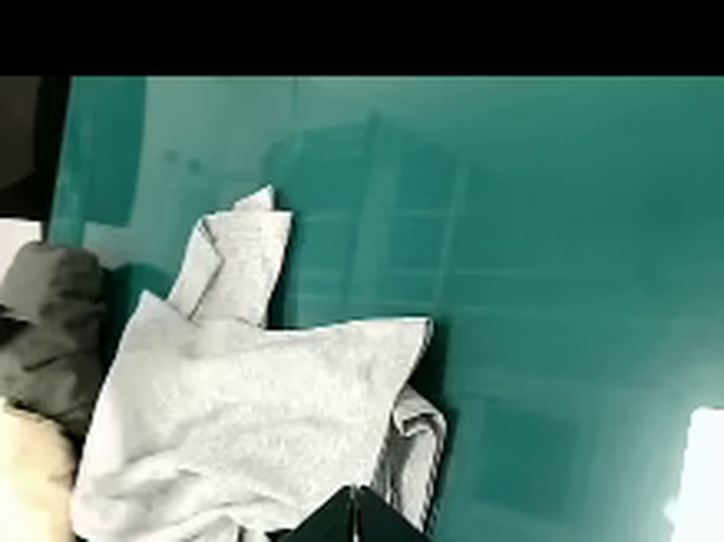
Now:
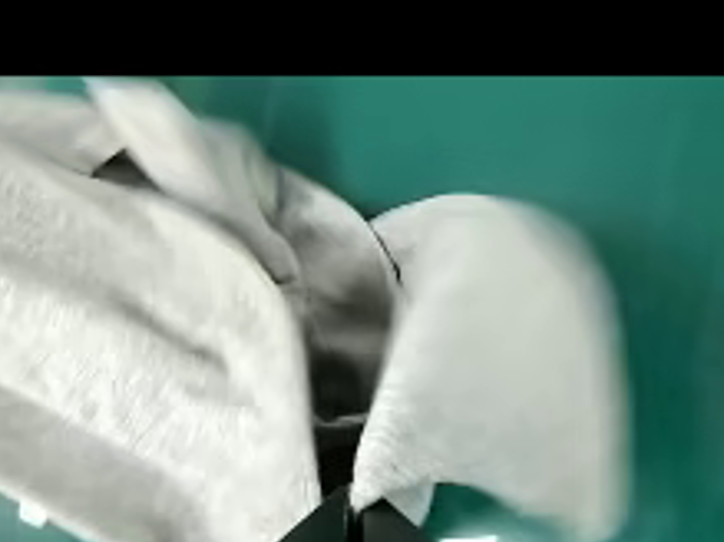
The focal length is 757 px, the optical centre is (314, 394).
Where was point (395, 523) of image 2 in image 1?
on the gripper
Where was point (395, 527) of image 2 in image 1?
on the gripper
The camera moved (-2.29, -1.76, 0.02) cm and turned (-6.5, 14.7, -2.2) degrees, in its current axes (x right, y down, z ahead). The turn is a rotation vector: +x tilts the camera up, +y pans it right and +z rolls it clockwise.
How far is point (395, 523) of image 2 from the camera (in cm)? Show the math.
Same point in image 1: it moves with the camera, so can't triangulate
Depth: about 14.2 cm
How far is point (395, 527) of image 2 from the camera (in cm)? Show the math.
Same point in image 1: it moves with the camera, so can't triangulate
Depth: about 14.0 cm
